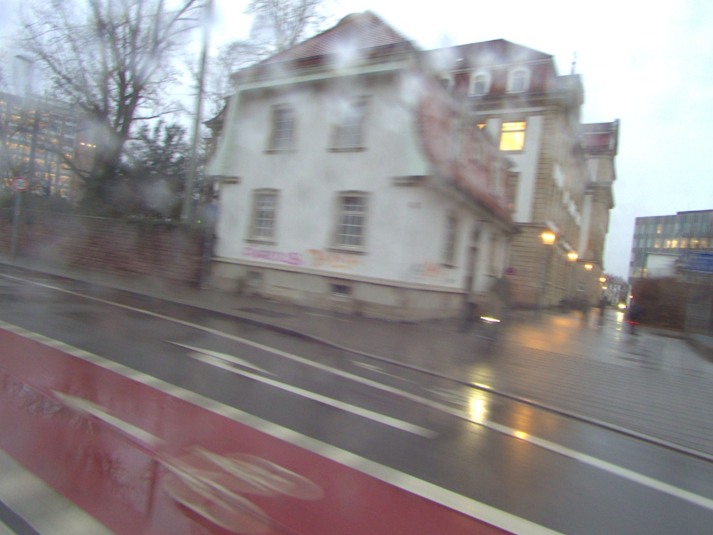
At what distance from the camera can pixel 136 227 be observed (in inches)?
753

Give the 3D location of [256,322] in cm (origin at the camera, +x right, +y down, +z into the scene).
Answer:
(-246, 131, 1099)

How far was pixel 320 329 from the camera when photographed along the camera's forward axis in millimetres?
10687

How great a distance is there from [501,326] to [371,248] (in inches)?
200

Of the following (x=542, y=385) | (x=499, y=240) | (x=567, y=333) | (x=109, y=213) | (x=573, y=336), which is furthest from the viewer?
(x=109, y=213)

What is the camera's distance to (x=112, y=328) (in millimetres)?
8069

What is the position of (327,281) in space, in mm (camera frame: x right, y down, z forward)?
(-956, 454, 14734)

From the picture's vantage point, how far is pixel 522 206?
32205 mm

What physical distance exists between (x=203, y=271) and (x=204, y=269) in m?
0.06

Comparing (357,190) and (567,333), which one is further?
(567,333)

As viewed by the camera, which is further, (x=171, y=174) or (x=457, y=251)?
(x=171, y=174)

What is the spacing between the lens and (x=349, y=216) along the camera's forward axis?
48.7ft

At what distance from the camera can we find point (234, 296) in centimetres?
1592

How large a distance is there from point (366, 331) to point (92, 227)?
16397 mm

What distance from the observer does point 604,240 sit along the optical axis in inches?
2317

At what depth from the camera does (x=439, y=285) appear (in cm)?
1518

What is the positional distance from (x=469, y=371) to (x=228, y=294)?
11.0 meters

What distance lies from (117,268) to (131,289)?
231 inches

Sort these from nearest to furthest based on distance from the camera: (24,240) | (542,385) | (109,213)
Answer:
1. (542,385)
2. (109,213)
3. (24,240)

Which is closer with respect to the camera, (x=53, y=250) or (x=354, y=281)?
(x=354, y=281)

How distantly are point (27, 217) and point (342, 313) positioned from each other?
2039cm

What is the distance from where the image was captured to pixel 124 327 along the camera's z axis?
8209mm

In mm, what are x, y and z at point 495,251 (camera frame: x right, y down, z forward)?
(6735, -733, 21053)
